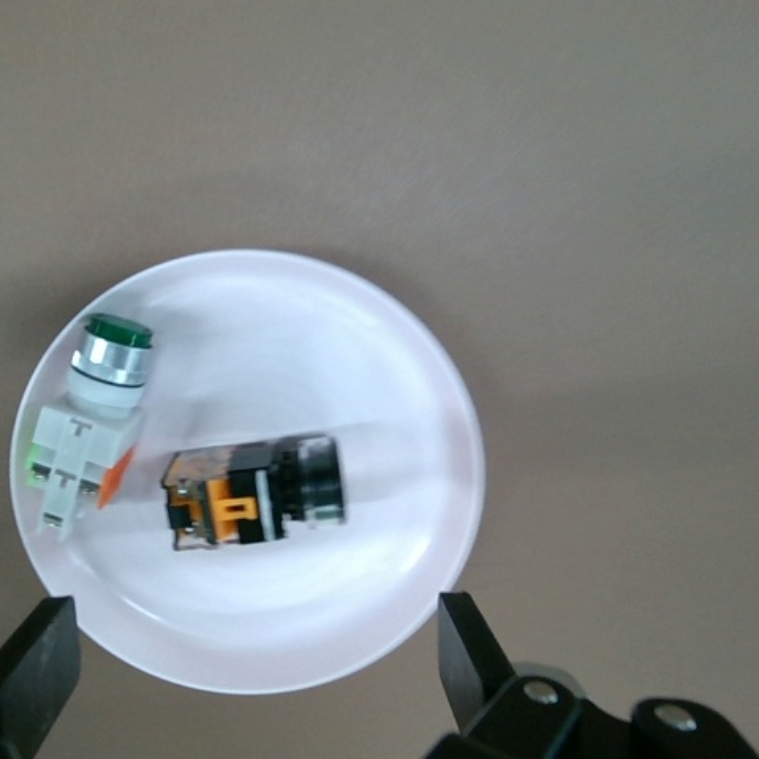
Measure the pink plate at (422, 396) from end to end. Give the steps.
Actual size ≈ 18.7 cm
Edge pixels: (10, 472), (484, 472)
Size in the image = 484 − 10 = 474 px
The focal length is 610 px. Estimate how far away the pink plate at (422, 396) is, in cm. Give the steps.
Depth = focal length × actual size / size in the image = 610 × 18.7 / 474 = 24.1 cm
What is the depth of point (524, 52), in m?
0.227
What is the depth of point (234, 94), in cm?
22.9
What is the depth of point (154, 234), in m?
0.240
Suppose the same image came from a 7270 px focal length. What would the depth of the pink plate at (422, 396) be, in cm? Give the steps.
Depth = focal length × actual size / size in the image = 7270 × 18.7 / 474 = 286.8 cm
